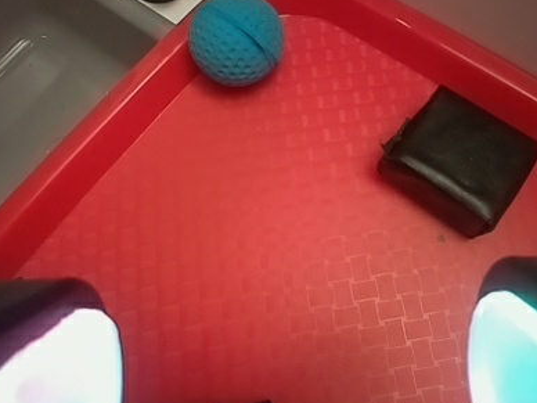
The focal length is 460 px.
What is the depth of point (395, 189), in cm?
18.8
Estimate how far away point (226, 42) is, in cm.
18.2
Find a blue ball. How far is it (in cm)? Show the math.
Pixel: (235, 38)
Edge pixels: (190, 38), (284, 38)
Span in the image = 284 - 190 = 94 px
True span ≈ 3.9 cm
Distance from the camera = focal length * true span / span in the image = 460 * 3.9 / 94 = 19.1 cm
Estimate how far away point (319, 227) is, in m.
0.184
